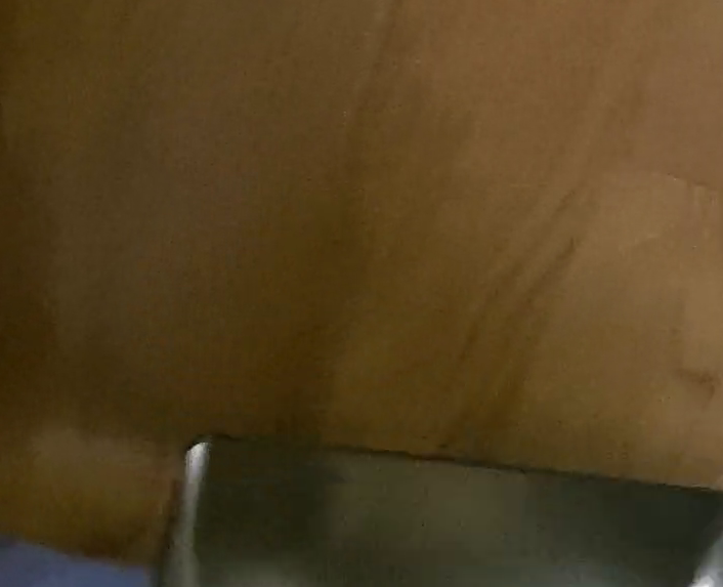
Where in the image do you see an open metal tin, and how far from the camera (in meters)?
(443, 519), 0.244 meters

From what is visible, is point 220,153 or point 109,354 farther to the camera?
point 109,354

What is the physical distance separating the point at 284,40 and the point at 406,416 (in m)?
0.155

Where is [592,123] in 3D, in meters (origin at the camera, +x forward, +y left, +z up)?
(0.252, -0.077, 0.061)

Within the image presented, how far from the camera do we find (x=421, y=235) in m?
0.272

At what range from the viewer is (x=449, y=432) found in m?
0.311

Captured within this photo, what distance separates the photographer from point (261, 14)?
237 mm

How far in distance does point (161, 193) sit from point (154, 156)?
1.4 cm

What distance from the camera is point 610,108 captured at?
24.9 centimetres

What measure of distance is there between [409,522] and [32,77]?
0.202 metres

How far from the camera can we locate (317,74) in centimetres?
24.6

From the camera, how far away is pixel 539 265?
0.911ft

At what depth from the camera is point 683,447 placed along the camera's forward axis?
31.8cm

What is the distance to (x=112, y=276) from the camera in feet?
0.898

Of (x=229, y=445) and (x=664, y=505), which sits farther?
(x=664, y=505)

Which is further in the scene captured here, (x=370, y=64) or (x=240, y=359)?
(x=240, y=359)

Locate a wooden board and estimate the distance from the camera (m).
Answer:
(402, 89), 0.249 m

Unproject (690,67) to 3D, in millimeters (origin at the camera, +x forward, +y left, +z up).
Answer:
(241, -110, 83)

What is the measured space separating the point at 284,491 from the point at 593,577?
120 millimetres
